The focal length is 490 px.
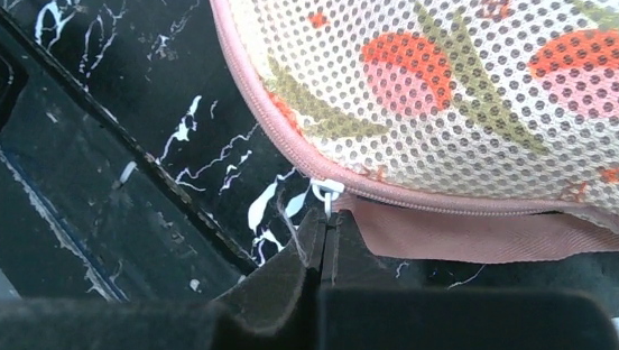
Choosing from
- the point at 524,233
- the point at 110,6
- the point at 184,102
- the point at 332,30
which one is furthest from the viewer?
the point at 110,6

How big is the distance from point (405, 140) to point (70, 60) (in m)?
0.259

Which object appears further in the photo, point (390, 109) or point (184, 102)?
point (184, 102)

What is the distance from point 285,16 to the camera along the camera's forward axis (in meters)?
0.146

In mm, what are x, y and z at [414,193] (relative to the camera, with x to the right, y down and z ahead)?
(29, 5, 130)

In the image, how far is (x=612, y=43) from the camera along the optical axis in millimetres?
105

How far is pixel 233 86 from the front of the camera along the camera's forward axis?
251 mm

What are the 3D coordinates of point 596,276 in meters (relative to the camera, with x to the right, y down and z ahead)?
(0.105, 0.037, 0.169)

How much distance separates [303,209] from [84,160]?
0.501 ft

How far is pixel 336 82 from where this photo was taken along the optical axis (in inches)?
5.32

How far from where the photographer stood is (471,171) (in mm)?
122

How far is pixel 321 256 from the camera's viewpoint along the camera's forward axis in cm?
10.2

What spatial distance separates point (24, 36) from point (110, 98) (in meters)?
0.103

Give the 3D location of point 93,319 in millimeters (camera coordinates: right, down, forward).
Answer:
(-14, 10, 34)

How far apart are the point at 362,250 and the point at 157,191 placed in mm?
191

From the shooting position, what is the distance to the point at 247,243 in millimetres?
242

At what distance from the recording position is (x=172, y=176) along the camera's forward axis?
26.6cm

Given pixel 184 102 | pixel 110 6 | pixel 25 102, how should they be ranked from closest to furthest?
pixel 184 102, pixel 110 6, pixel 25 102

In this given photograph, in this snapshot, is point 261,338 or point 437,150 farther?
point 437,150

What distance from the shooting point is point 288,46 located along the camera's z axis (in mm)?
143

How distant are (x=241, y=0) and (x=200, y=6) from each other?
0.125 metres

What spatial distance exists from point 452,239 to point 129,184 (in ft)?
0.617

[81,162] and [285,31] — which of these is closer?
[285,31]
